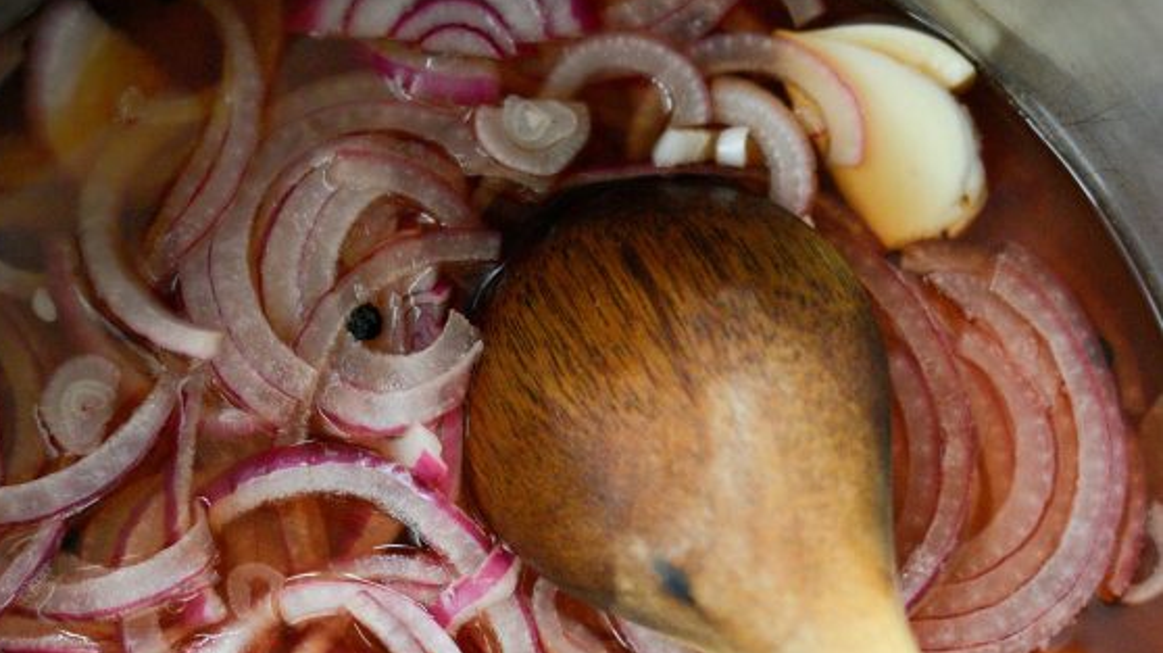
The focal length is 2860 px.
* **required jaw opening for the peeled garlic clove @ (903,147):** 21 millimeters
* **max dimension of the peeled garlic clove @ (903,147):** 33 millimeters
